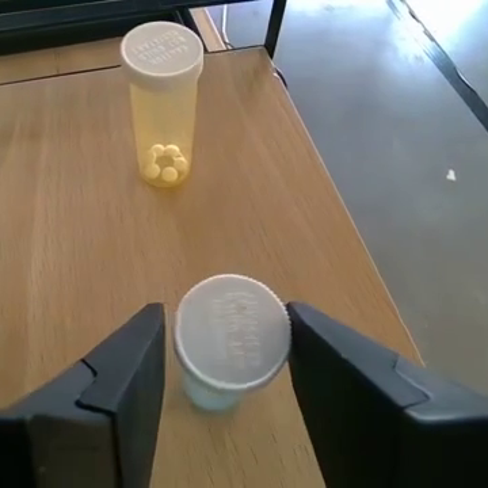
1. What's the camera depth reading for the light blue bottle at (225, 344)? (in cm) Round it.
9
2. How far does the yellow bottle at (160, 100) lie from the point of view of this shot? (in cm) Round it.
15
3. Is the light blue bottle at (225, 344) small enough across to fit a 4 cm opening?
yes
